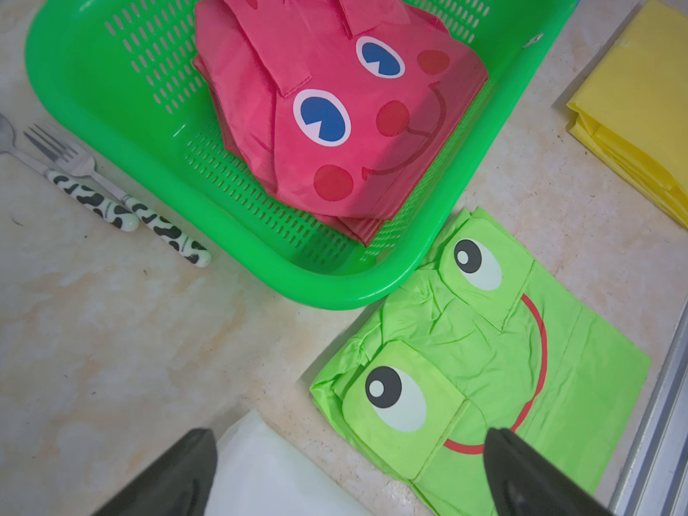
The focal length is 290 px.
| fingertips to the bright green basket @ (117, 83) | 25.1 centimeters |
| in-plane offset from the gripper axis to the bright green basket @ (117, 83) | 15.2 centimeters to the left and 10.8 centimeters up |
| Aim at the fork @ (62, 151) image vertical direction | up |
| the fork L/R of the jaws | left |
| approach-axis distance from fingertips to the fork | 19.4 centimeters |
